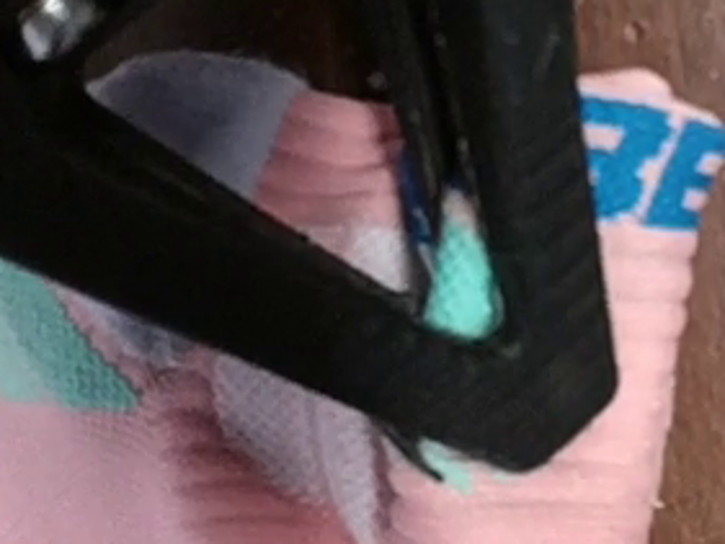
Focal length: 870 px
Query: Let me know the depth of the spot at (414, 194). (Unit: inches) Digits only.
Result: 4.3
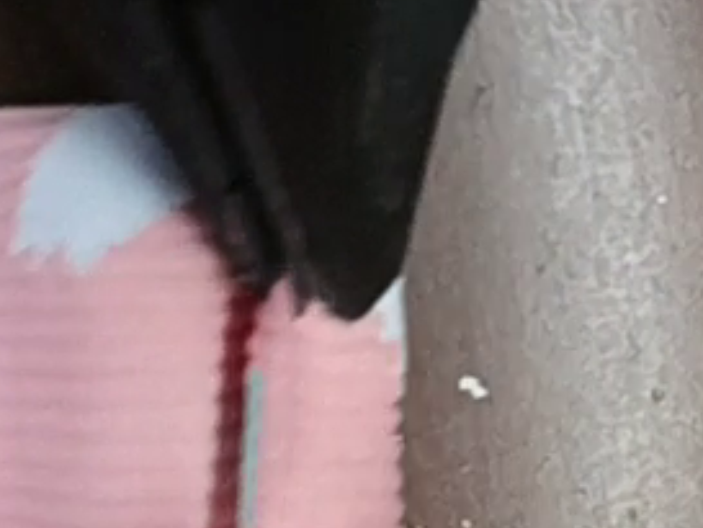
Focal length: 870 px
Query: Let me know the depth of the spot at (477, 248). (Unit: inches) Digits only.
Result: 5.7
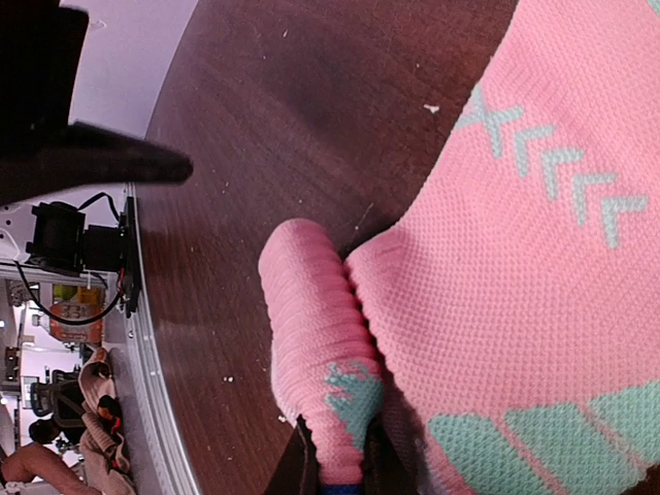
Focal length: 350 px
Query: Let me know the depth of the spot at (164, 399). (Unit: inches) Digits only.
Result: 10.8
